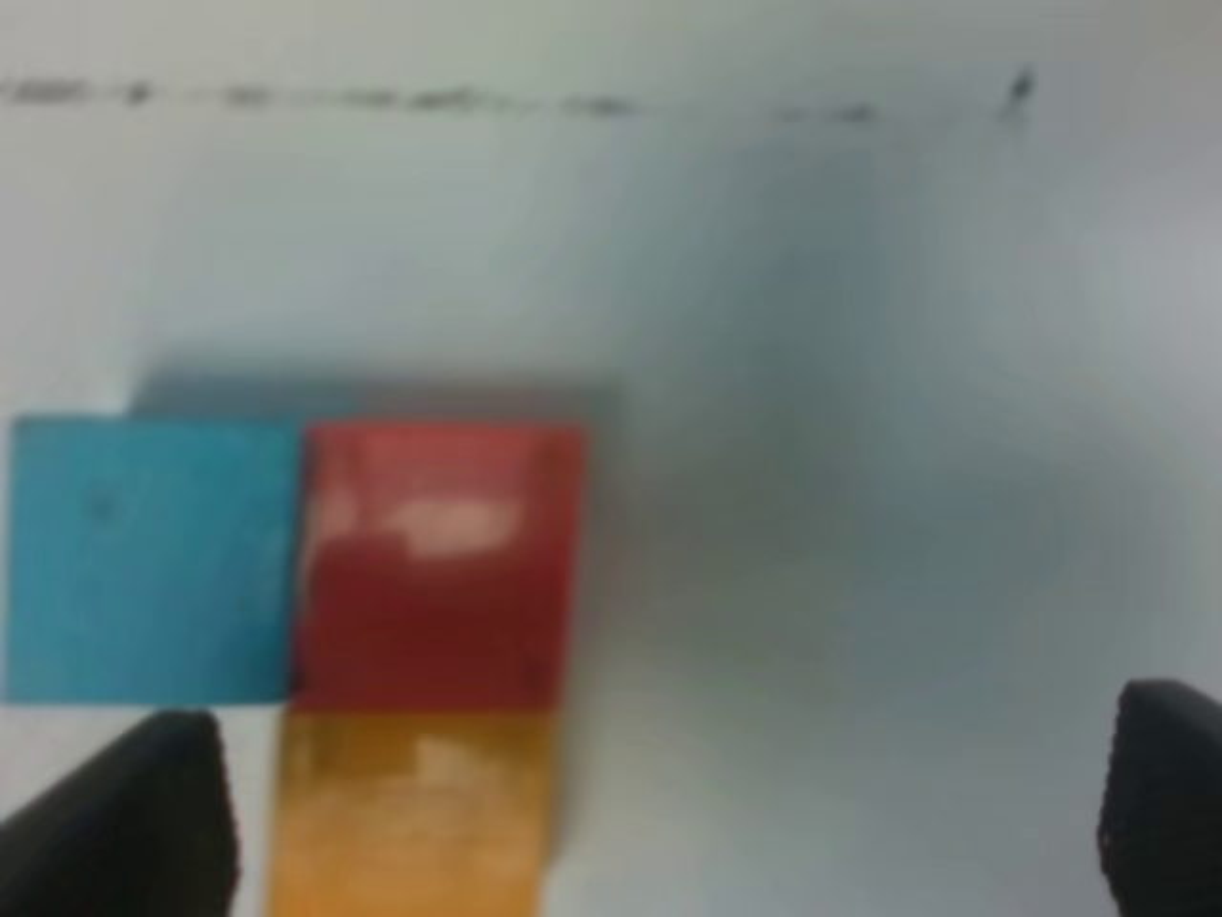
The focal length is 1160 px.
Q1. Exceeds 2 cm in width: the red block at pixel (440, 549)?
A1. Yes

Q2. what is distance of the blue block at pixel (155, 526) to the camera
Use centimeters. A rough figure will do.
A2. About 17 cm

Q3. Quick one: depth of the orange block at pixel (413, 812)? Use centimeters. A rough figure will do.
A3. About 18 cm

